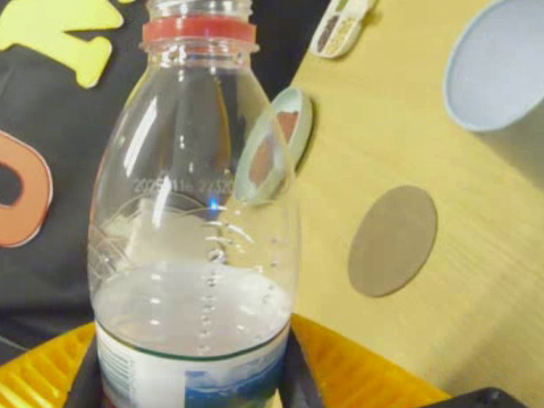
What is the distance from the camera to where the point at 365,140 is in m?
0.46

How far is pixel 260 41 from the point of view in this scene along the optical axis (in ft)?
2.62

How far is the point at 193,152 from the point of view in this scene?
0.313 feet

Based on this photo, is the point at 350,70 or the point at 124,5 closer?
the point at 350,70

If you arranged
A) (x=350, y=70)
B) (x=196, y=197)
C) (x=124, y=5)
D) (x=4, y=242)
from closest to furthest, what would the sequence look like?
(x=196, y=197) < (x=350, y=70) < (x=124, y=5) < (x=4, y=242)

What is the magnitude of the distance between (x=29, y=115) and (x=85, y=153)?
0.513 feet

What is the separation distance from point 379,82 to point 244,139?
1.426 ft

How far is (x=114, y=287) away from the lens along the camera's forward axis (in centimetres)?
10.0

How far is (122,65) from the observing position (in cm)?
78.0

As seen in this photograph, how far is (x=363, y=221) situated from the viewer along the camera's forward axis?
1.291 ft

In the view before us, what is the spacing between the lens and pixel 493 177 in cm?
27.7

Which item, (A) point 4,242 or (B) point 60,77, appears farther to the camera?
(A) point 4,242

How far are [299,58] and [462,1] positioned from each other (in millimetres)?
471

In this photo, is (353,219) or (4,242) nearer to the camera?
(353,219)

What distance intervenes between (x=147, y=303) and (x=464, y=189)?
10.51 inches

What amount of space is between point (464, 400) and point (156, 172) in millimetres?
96

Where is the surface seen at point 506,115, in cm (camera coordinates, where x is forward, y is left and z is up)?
(17.3, -10.8, 4.1)

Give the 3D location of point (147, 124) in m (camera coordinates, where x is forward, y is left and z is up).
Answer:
(0.097, 0.029, 0.021)

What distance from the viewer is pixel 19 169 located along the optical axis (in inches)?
31.97

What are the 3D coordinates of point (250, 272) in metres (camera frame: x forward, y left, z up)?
(0.103, 0.005, -0.019)

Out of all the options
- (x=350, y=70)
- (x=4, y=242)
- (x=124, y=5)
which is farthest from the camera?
(x=4, y=242)

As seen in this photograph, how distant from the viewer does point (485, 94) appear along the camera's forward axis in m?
0.19

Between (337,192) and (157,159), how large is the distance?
1.240 ft
